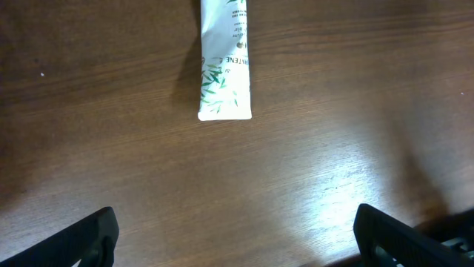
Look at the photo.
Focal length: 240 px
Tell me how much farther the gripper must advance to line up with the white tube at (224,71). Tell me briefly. 0.195 meters ahead.
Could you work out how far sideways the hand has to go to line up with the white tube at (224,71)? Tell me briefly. It's 0.014 meters to the left.
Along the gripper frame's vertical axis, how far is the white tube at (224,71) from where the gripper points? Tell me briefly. Move 0.018 meters up.
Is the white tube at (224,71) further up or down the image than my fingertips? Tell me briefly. The white tube at (224,71) is further up in the image.
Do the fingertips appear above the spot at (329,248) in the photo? Yes.
